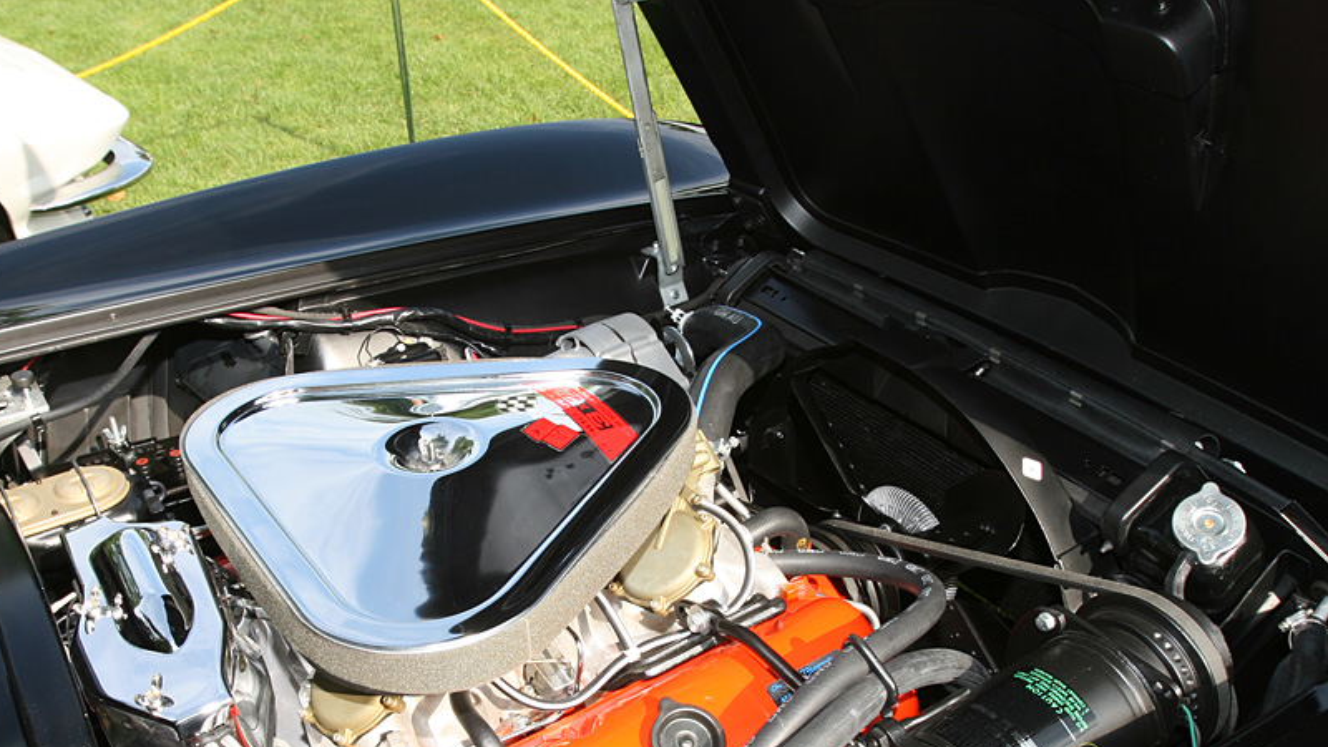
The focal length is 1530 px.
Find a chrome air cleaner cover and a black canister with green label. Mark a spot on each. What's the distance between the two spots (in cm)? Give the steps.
Chrome air cleaner cover: pixel (437, 508), depth ≈ 112.5 cm
Black canister with green label: pixel (1064, 719), depth ≈ 113.0 cm
Gap across the image ≈ 49.0 cm
Depth gap = 113.0 − 112.5 = 0.5 cm
Straight-line distance = √(gap across the image² + depth gap²) = √(49.0² + 0.5²) = 49.0 cm
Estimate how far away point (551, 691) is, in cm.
124.2
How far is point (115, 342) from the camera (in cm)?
161.8
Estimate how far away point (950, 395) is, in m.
1.355
